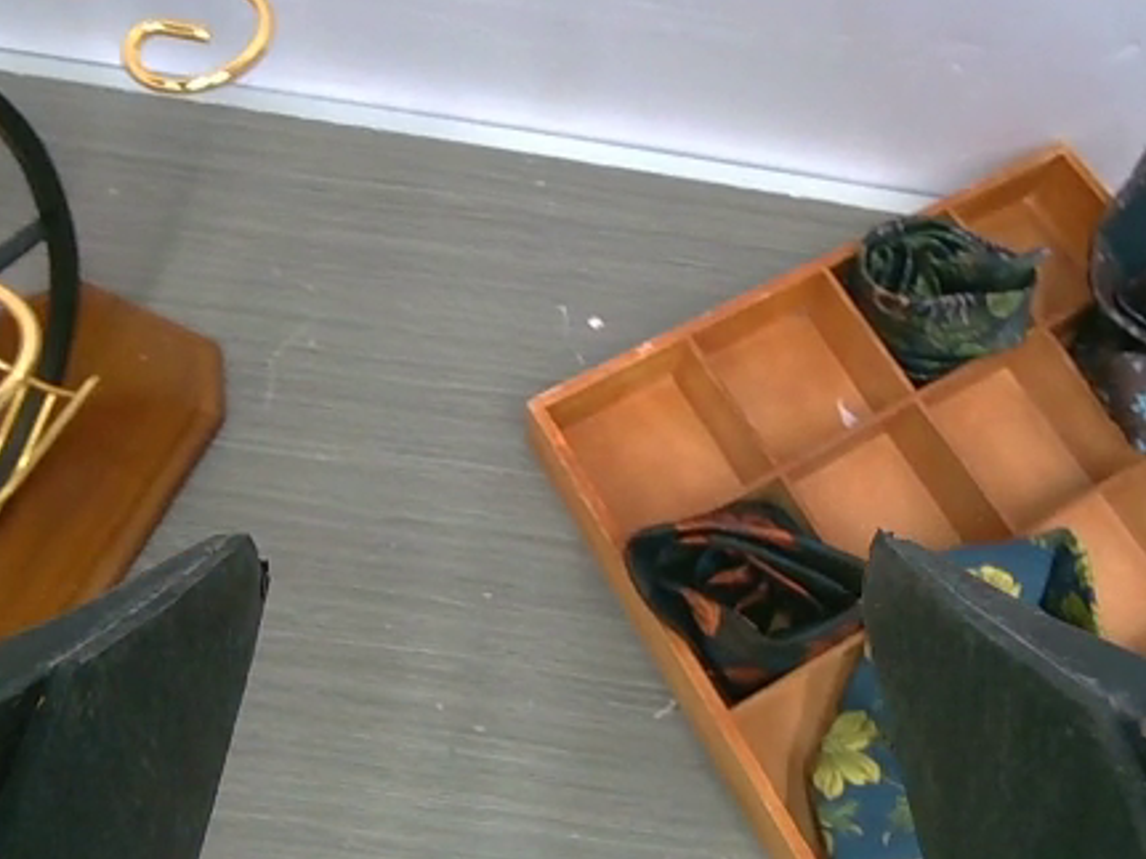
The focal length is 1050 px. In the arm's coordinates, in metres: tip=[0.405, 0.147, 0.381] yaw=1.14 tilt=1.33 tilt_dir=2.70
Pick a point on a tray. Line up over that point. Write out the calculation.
Tray: pixel (655, 453)
Going straight down, the gripper lands at: (520, 821)
Error right in the image ≈ 0.065 m
Error up in the image ≈ 0.181 m
Image right, in the arm's axes = (cos(yaw), sin(yaw)) = (cos(1.14), sin(1.14)) = (0.418, 0.909)
Image up, in the arm's axes = (-sin(yaw), cos(yaw)) = (-0.909, 0.418)
Move = error right × image right + error up × image up = 0.065 × (0.418, 0.909) + 0.181 × (-0.909, 0.418) = (-0.137, 0.135) m
New position = tip + move = (0.405, 0.147) + (-0.137, 0.135) = (0.268, 0.282) m
Length of the move = √((-0.137)² + 0.135²) = 0.192 m
Lined up before the move (within 0.02 m)? 0.192 ≥ 0.02, so no
